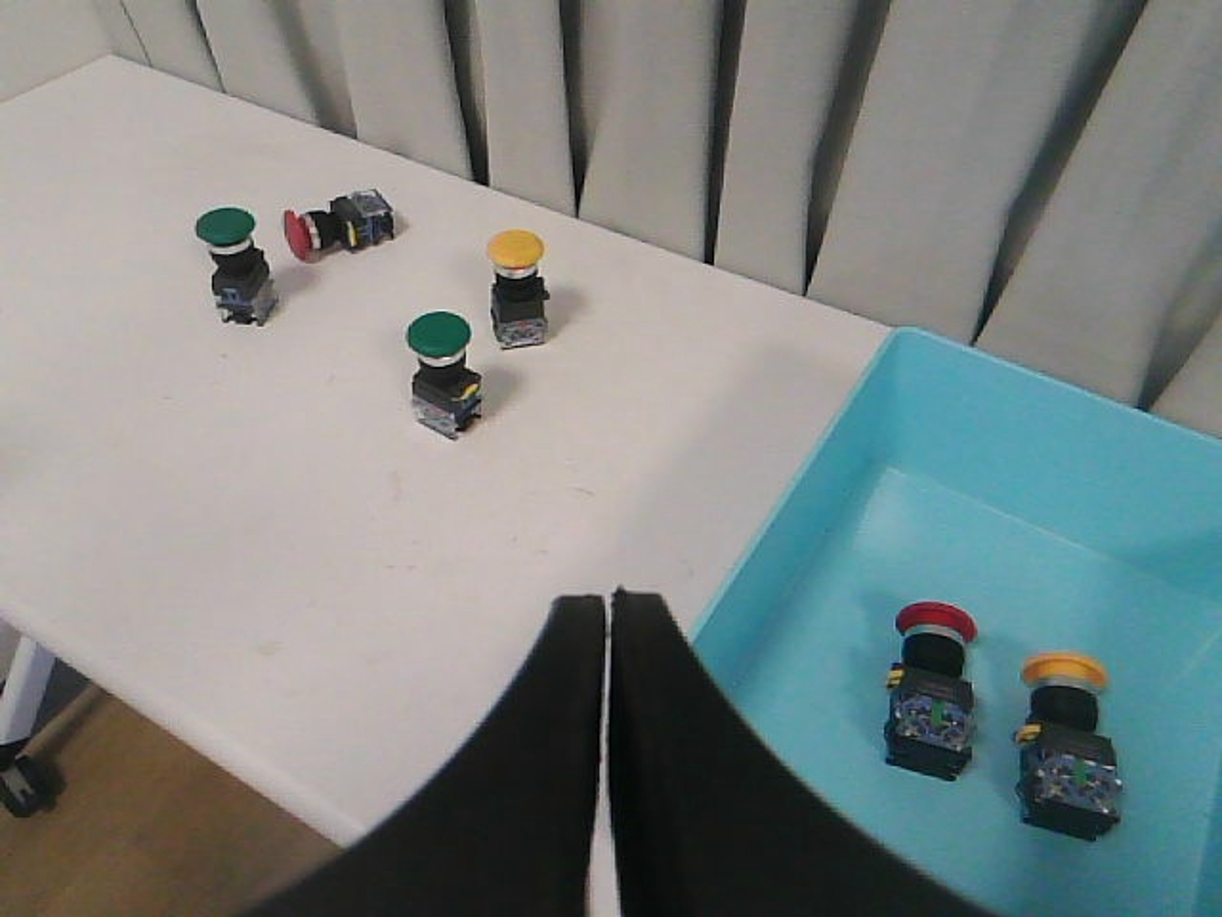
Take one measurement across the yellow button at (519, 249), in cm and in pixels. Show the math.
Actual size: about 3.7 cm
Endpoints: (487, 249), (543, 249)
Size in pixels = 543 - 487 = 56 px
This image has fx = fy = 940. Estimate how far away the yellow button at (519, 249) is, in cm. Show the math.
Distance from the camera = focal length * actual size / size in pixels = 940 * 3.7 / 56 = 62.1 cm
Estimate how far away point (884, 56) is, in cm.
55.2
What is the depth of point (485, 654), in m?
0.500
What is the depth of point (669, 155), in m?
0.690
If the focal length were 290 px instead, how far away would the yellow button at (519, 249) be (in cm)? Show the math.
Distance from the camera = focal length * actual size / size in pixels = 290 * 3.7 / 56 = 19.2 cm
